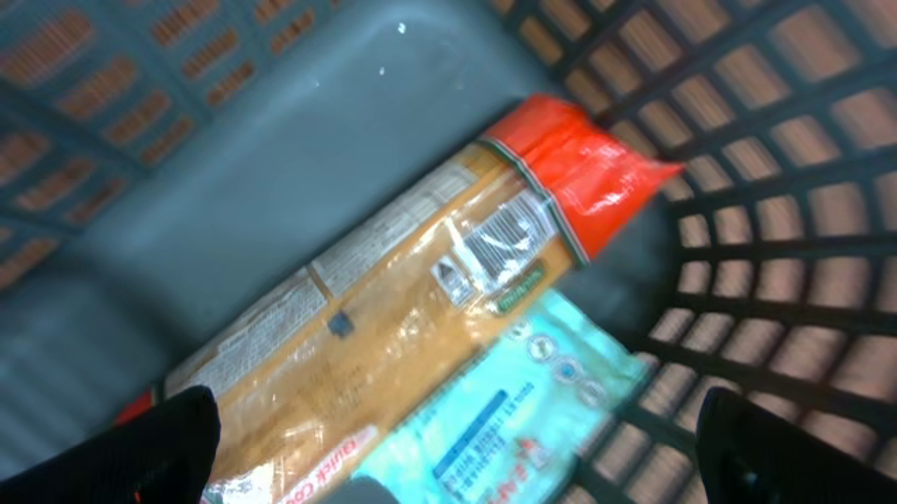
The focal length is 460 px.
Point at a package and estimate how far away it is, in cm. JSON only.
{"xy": [325, 364], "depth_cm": 19.1}
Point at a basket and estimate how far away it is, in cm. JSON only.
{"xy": [739, 287], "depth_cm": 21.5}
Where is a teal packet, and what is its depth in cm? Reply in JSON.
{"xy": [484, 447], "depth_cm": 21.3}
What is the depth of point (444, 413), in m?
0.213
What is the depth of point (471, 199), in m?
0.210
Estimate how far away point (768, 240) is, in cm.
20.6
